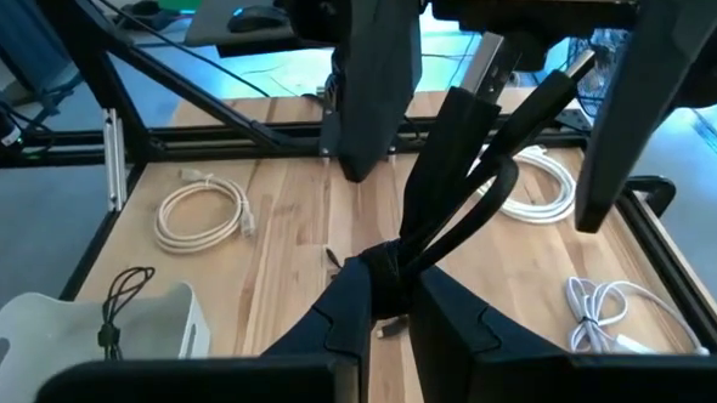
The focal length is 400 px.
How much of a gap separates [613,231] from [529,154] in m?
0.17

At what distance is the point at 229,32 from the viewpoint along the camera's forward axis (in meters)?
0.86

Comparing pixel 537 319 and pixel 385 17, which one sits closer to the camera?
pixel 385 17

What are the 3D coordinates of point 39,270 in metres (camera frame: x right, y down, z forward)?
(-1.278, 0.276, 1.542)

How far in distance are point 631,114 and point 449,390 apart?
7.0cm

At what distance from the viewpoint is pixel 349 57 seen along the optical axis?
10.8 cm

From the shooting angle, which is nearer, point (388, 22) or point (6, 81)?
point (388, 22)

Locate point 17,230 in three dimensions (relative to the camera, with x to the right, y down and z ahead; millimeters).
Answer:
(-1501, 126, 1696)

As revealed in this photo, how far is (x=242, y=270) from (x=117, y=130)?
1.016 ft

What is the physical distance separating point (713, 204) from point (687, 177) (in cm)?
17.5

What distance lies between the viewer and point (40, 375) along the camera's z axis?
1.344ft

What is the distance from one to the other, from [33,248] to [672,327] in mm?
2090

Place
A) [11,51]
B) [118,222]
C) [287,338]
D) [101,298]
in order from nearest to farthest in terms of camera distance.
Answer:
[287,338] < [101,298] < [118,222] < [11,51]

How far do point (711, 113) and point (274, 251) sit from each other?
107.54 inches

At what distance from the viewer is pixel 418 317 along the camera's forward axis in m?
0.09

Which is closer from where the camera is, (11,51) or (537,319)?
(537,319)

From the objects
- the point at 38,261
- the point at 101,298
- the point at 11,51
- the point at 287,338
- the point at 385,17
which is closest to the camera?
the point at 287,338

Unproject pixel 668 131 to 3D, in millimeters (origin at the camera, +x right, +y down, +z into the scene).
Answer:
(1665, -374, 2107)

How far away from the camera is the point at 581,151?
25.53 inches

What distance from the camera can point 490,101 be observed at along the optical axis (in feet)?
0.33

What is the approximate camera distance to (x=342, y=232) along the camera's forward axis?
552 mm

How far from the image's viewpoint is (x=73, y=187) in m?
1.88

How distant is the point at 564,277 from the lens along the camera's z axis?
0.49 meters
